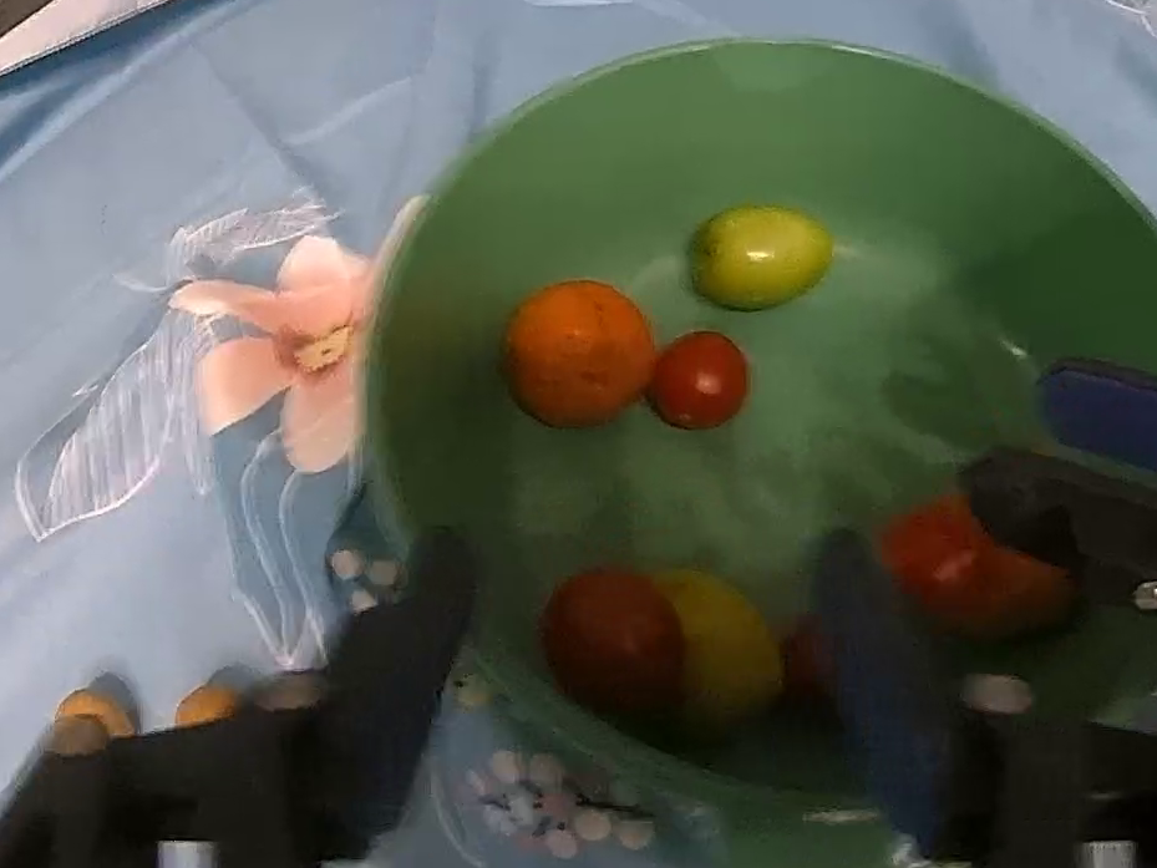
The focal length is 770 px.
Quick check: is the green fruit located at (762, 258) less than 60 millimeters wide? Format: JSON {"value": true}
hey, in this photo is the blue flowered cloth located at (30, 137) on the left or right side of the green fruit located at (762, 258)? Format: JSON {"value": "left"}
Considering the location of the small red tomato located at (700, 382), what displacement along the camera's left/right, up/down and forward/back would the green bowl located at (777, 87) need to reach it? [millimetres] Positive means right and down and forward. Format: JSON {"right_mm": -25, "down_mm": 89, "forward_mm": -6}
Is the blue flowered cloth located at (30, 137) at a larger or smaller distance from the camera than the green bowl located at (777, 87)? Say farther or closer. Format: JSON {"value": "farther"}
